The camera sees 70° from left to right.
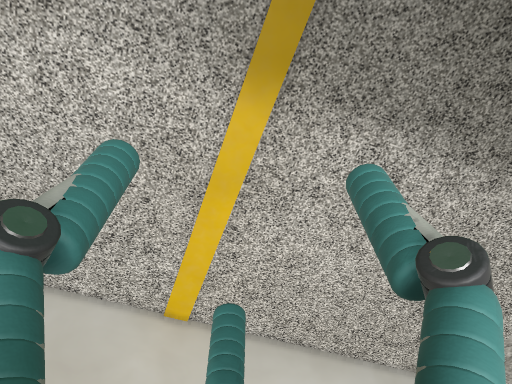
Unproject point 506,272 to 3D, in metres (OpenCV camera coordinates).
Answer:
(0.940, 0.302, 1.384)

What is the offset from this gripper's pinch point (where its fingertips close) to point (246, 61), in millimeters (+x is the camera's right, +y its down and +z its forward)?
(-19, -362, 851)

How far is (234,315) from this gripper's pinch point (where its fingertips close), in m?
0.041

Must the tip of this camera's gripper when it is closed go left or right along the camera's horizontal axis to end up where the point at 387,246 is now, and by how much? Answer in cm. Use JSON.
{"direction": "right", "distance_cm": 3.8}

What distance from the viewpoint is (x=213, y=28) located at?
93.8 centimetres

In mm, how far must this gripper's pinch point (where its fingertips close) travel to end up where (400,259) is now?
60

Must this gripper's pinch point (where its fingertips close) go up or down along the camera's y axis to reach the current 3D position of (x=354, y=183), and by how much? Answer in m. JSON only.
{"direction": "up", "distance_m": 0.018}

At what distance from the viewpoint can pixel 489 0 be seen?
905 millimetres

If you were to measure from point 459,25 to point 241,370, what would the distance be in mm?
1072

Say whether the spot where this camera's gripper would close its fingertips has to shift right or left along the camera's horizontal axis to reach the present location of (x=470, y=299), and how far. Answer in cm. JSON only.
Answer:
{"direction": "right", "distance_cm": 4.7}

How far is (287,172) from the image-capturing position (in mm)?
1157

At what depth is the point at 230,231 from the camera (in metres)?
1.280

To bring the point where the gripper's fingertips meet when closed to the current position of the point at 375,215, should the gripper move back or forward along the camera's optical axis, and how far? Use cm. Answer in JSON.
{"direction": "back", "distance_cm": 3.0}

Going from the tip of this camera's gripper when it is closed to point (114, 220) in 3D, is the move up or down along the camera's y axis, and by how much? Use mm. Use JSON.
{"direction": "down", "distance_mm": 81}

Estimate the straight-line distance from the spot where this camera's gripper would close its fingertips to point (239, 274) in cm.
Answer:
129.4

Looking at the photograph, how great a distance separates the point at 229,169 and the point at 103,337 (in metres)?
0.783

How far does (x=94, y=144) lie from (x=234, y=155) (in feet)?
1.380

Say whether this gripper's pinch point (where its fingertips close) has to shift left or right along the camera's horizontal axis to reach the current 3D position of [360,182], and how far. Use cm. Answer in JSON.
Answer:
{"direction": "right", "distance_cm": 3.8}

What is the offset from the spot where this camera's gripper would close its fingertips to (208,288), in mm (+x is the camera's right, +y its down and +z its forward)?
(-177, 357, 1297)

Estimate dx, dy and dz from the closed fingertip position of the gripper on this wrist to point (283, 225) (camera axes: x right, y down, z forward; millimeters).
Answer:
(101, 99, 1138)
